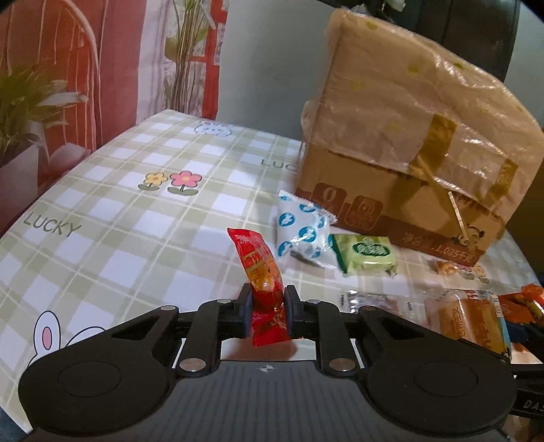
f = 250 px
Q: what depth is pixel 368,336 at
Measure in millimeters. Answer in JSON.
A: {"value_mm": 78}
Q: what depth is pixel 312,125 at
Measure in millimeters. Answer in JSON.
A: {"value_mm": 218}
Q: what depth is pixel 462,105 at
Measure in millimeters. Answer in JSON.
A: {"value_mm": 159}
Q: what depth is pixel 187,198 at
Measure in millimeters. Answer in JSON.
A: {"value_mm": 275}
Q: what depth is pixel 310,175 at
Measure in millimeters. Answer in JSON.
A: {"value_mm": 248}
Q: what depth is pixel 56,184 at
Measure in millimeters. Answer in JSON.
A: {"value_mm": 249}
